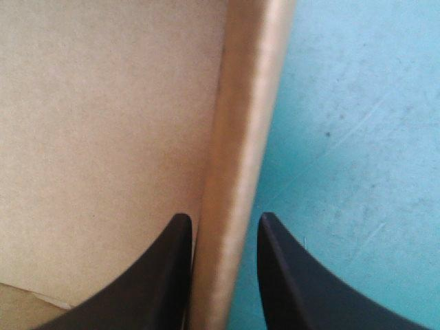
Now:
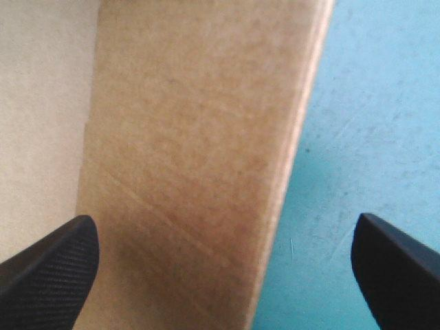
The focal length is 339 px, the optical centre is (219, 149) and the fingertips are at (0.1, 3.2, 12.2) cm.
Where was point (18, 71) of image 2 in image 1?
out of view
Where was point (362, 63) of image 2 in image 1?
[400, 26]
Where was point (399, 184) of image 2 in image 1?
[438, 176]
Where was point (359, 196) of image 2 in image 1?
[390, 189]
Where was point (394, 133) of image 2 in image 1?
[437, 113]
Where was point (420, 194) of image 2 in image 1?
out of view
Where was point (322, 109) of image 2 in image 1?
[347, 83]
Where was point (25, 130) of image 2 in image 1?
out of view
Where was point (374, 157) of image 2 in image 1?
[410, 142]
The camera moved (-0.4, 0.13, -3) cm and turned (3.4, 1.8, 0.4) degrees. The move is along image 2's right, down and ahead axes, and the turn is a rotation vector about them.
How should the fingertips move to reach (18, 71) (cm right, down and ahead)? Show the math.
Same point in image 1: out of view, so can't triangulate
Estimated depth ~ 19.0 cm
Right of the camera ~ -11.1 cm
Down from the camera ~ -4.3 cm
From the fingertips = (right, down, depth) - fingertips = (-11.1, -4.3, 19.0) - (0.1, 3.2, 12.2) = (-11.2, -7.5, 6.8) cm
If I closed now, would that point be between the fingertips? no
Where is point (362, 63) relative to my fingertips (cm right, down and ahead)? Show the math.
Same point in image 1: (400, 26)
Lens distortion: small
Without the rotation = (400, 26) rotated by (-3.4, -1.8, -0.4) degrees = (382, 49)
Disparity in x = 382 - 362 = 20 px
Pixels from centre = 382 - 219 = 163 px
Depth = (focal length * move right - pixels from centre * move ahead) / disparity = (339 * (-0.4) - 163 * (-3)) / 20 = (-135.6 - (-489)) / 20 = 353.4 / 20 = 17.7 cm
Right of the camera = (x - centre x) * depth / focal length = (362 - 219) * 17.7 / 339 = 7.5 cm
Down from the camera = (y - centre y) * depth / focal length = (63 - 149) * 17.7 / 339 = -4.5 cm
From the fingertips = (right, down, depth) - fingertips = (7.5, -4.5, 17.7) - (0.1, 3.2, 12.2) = (7.4, -7.7, 5.5) cm
If I closed now, would that point be between the fingertips? no
